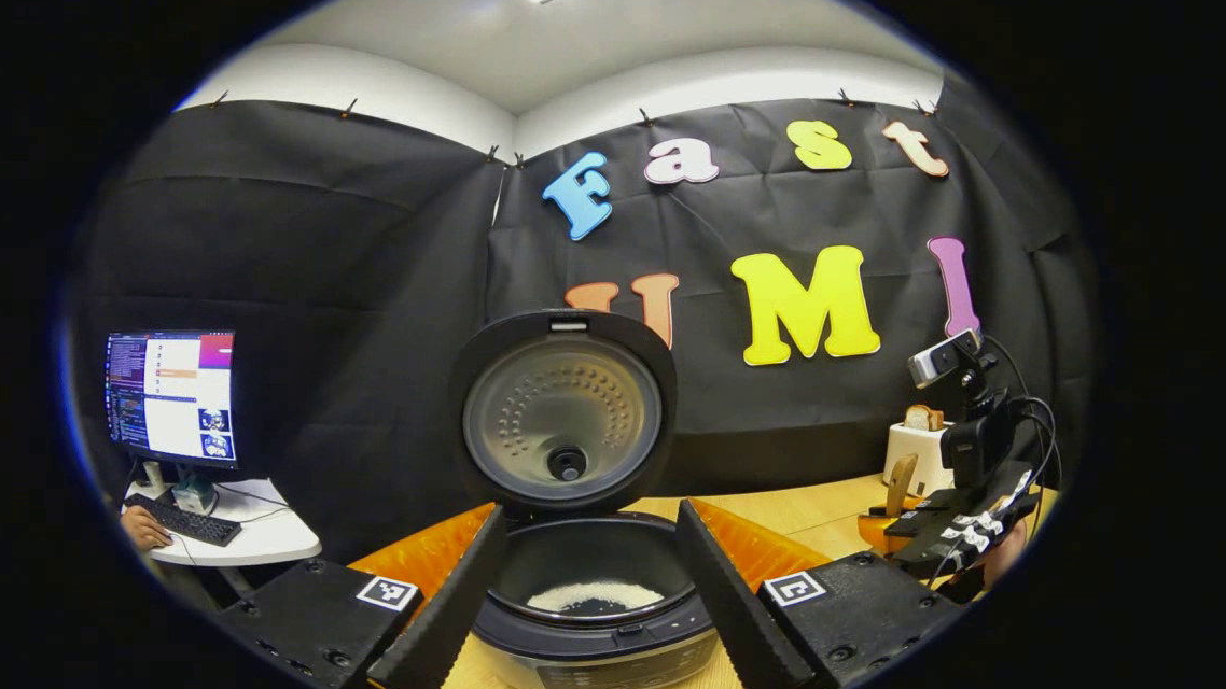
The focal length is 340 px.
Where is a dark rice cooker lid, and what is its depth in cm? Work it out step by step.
Location: (561, 379)
Edges: (457, 418), (674, 406)
Span in the image = sqrt((674 - 457)^2 + (418 - 406)^2) = 217 px
Real span: about 20.9 cm
Distance = focal length * real span / span in the image = 340 * 20.9 / 217 = 32.7 cm
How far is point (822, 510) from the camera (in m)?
0.50
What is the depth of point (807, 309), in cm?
62.9
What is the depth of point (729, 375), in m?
0.72
